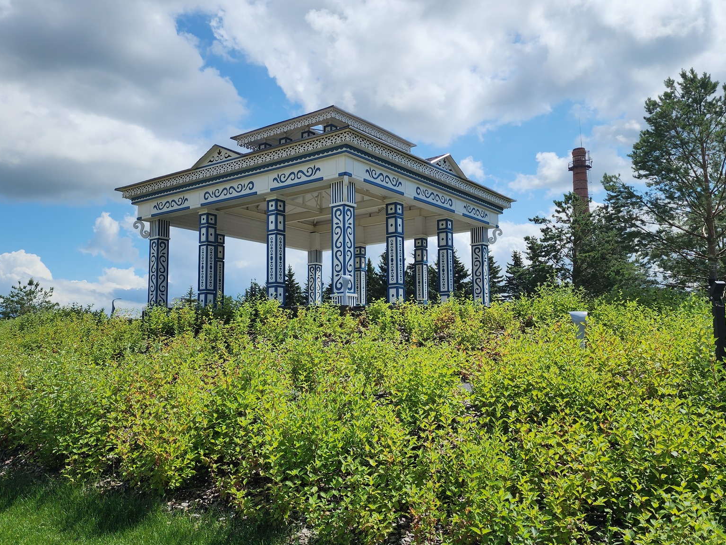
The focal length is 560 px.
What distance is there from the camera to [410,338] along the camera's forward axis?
27.1ft

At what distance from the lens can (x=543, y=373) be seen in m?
4.45

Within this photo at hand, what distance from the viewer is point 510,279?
1121 inches

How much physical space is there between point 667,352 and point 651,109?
45.1 feet

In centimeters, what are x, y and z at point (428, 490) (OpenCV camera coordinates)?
(38, 128, 330)

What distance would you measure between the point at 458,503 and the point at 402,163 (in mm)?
12659

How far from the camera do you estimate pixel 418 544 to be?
3.23 meters

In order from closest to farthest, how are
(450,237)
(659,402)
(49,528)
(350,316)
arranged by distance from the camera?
(659,402)
(49,528)
(350,316)
(450,237)

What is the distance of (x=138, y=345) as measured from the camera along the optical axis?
7.86 metres

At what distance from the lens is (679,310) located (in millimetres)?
8026

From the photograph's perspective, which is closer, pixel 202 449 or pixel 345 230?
pixel 202 449

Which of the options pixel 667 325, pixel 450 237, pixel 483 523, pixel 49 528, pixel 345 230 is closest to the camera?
pixel 483 523

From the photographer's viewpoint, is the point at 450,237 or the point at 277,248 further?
the point at 450,237

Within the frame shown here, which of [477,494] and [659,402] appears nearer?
[477,494]

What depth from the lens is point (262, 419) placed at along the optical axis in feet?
13.7

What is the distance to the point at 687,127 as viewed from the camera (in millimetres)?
15016

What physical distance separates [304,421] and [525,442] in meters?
1.48

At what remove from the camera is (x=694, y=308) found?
8.38 m

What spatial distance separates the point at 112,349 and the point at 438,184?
10.6 meters

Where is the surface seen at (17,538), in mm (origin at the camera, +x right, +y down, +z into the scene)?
(-2736, 2098, 4401)

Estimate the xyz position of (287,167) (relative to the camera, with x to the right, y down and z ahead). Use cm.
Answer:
(-198, -275, 1465)

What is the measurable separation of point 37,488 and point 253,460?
253 cm

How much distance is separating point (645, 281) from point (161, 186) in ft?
47.6
